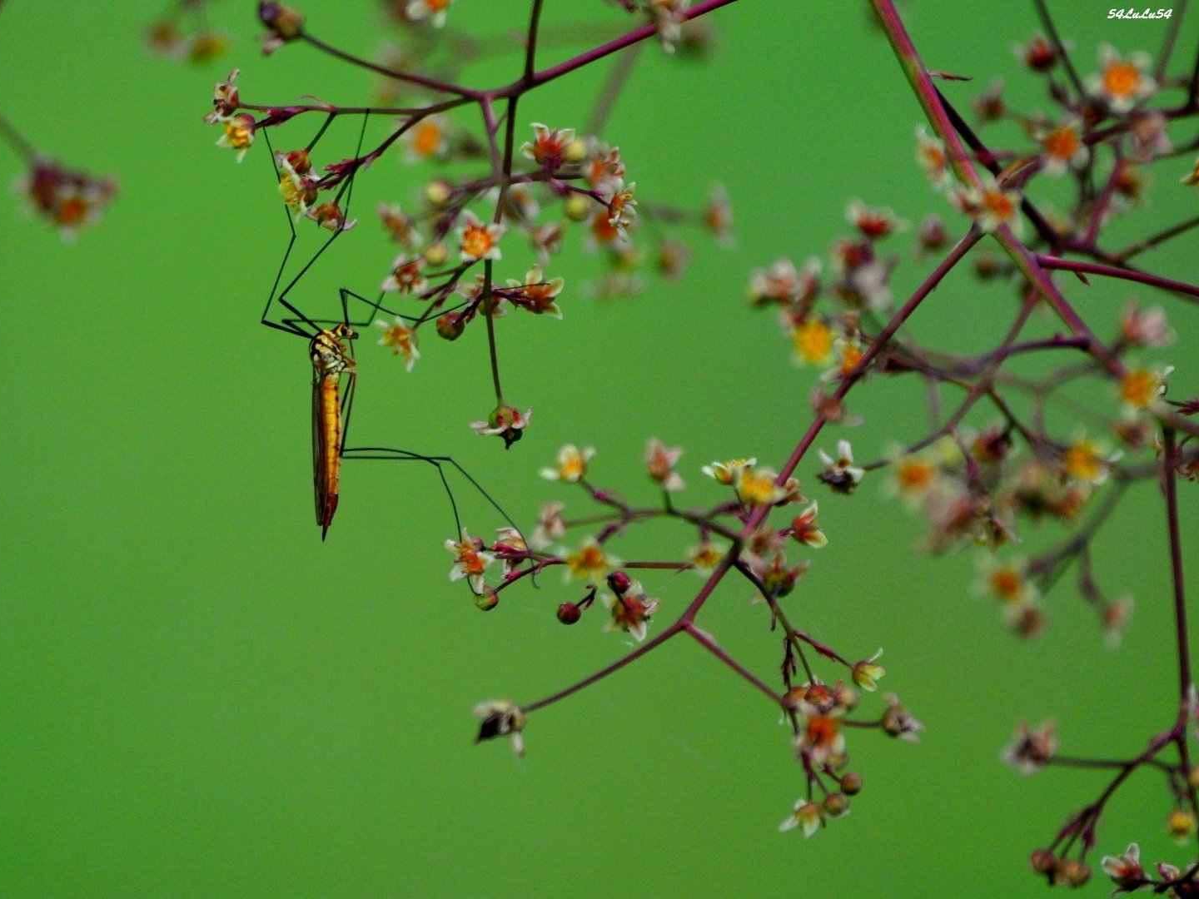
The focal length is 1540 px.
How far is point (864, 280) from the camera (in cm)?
7.9
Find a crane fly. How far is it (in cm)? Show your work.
Pixel: (341, 370)
Opposite edges: (265, 130), (460, 533)
Span in the image = sqrt((460 - 265)^2 + (533 - 130)^2) = 448 px
Actual span ≈ 3.7 cm
Depth = focal length * actual span / span in the image = 1540 * 3.7 / 448 = 12.7 cm
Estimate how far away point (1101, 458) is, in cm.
7.6
